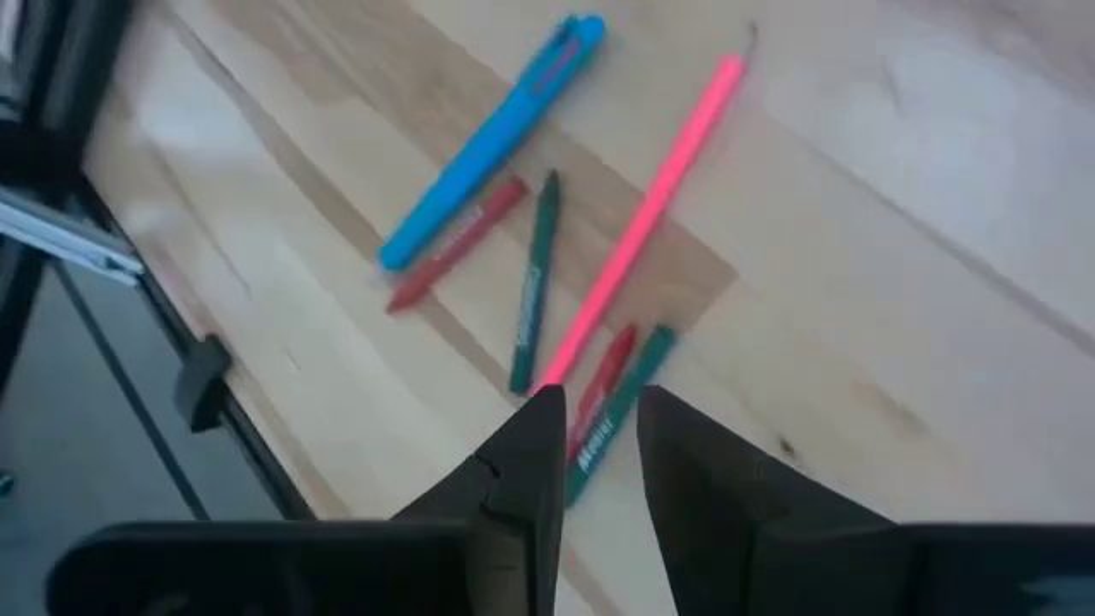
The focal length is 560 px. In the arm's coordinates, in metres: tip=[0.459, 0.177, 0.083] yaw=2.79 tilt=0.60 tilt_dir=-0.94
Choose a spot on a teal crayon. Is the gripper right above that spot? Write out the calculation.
Teal crayon: at (534, 291)
Going straight down, the gripper lands at: (714, 356)
Error right in the image: about -0.067 m
Error up in the image: about 0.021 m
Image right, in the arm's axes = (cos(yaw), sin(yaw)) = (cos(2.79), sin(2.79)) = (-0.939, 0.344)
Image up, in the arm's axes = (-sin(yaw), cos(yaw)) = (-0.344, -0.939)
Move = error right * image right + error up * image up = -0.067 * (-0.939, 0.344) + 0.021 * (-0.344, -0.939) = (0.056, -0.043) m
Goal = tip + move = (0.459, 0.177) + (0.056, -0.043) = (0.515, 0.134) m
Distance to move = sqrt(0.056^2 + (-0.043)^2) = 0.071 m
Lined up (within 0.02 m)? 0.071 >= 0.02, so no
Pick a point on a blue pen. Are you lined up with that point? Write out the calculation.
Blue pen: at (553, 69)
Going straight down, the gripper lands at: (714, 356)
Error right in the image: about -0.057 m
Error up in the image: about 0.103 m
Image right, in the arm's axes = (cos(yaw), sin(yaw)) = (cos(2.79), sin(2.79)) = (-0.939, 0.344)
Image up, in the arm's axes = (-sin(yaw), cos(yaw)) = (-0.344, -0.939)
Move = error right * image right + error up * image up = -0.057 * (-0.939, 0.344) + 0.103 * (-0.344, -0.939) = (0.018, -0.116) m
Goal = tip + move = (0.459, 0.177) + (0.018, -0.116) = (0.477, 0.061) m
Distance to move = sqrt(0.018^2 + (-0.116)^2) = 0.117 m
Lined up (within 0.02 m)? 0.117 >= 0.02, so no
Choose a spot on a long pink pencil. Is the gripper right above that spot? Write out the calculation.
Long pink pencil: at (731, 65)
Going straight down, the gripper lands at: (714, 356)
Error right in the image: about 0.004 m
Error up in the image: about 0.095 m
Image right, in the arm's axes = (cos(yaw), sin(yaw)) = (cos(2.79), sin(2.79)) = (-0.939, 0.344)
Image up, in the arm's axes = (-sin(yaw), cos(yaw)) = (-0.344, -0.939)
Move = error right * image right + error up * image up = 0.004 * (-0.939, 0.344) + 0.095 * (-0.344, -0.939) = (-0.036, -0.088) m
Goal = tip + move = (0.459, 0.177) + (-0.036, -0.088) = (0.423, 0.089) m
Distance to move = sqrt((-0.036)^2 + (-0.088)^2) = 0.095 m
Lined up (within 0.02 m)? 0.095 >= 0.02, so no
